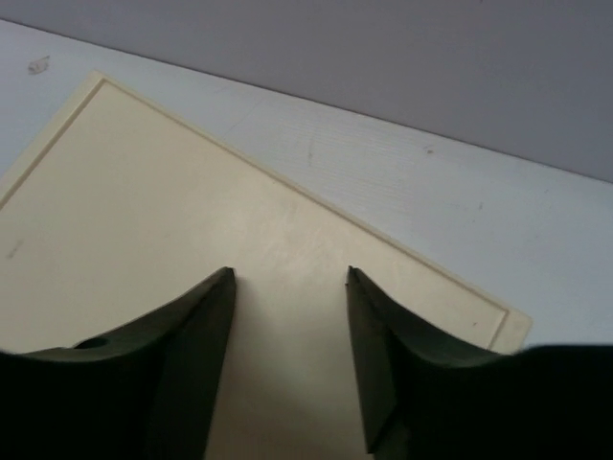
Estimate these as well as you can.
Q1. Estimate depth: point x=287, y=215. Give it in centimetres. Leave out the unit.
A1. 15.9

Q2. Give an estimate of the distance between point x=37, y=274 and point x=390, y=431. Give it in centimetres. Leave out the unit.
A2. 16.0

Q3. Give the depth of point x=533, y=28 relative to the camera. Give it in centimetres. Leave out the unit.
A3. 26.5

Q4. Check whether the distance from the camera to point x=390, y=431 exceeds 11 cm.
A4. Nope.

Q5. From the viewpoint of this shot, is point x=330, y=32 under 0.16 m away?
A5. Nope.

